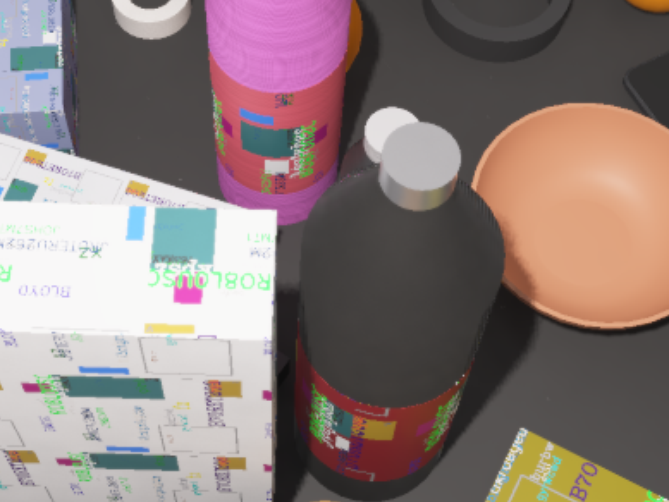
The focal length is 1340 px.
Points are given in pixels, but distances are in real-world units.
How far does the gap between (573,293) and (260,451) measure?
29.0cm

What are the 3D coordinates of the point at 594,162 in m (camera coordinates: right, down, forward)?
(0.166, -0.057, 0.857)

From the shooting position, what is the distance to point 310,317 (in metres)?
0.59

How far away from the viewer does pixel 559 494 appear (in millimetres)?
737

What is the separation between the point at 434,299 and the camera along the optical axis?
0.55 meters

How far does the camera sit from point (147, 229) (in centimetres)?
50.8

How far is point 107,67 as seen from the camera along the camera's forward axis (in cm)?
89.0

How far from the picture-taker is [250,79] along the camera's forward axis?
0.70 metres

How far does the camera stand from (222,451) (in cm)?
60.7

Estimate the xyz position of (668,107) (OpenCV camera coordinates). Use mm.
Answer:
(220, -95, 884)

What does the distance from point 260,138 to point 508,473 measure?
231mm

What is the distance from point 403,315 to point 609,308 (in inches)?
11.81

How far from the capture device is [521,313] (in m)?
0.82

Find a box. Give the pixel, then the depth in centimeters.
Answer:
(61,358), 51.1 centimeters
